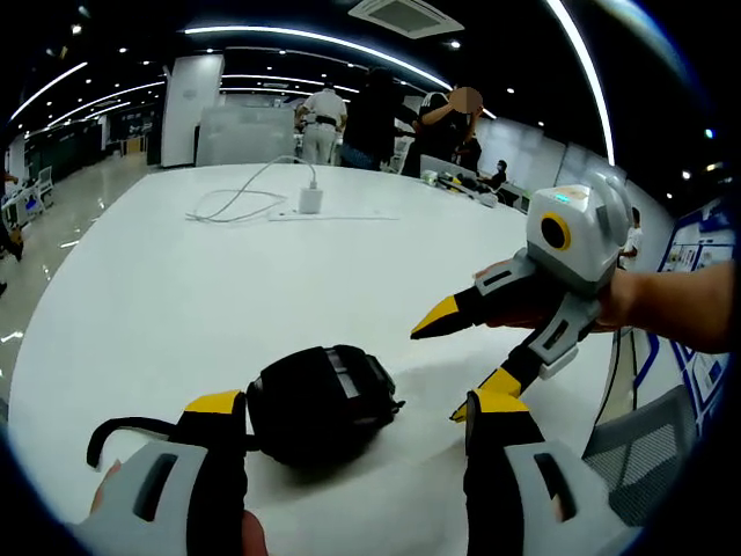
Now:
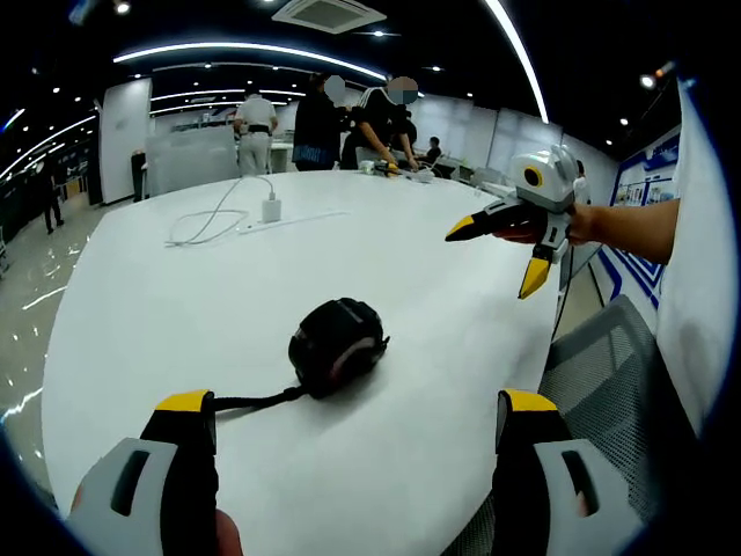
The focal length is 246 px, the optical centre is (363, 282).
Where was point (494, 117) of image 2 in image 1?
[563, 151]
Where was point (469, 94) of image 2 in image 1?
[540, 123]
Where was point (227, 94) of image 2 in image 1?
[300, 84]
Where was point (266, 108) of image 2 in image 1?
[337, 104]
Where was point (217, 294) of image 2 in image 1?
[213, 285]
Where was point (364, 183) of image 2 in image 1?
[421, 192]
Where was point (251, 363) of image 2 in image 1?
[218, 383]
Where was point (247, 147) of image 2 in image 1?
[312, 137]
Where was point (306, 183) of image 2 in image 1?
[356, 180]
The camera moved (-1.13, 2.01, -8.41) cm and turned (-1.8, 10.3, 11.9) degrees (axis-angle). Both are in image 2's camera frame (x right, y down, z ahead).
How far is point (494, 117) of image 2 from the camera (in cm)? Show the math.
Match in image 1: (563, 151)
Lens distortion: too large to triangulate
Estimated depth ≈ 410.4 cm
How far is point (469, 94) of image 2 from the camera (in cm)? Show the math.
Match in image 1: (540, 123)
Lens distortion: too large to triangulate
Estimated depth ≈ 417.2 cm
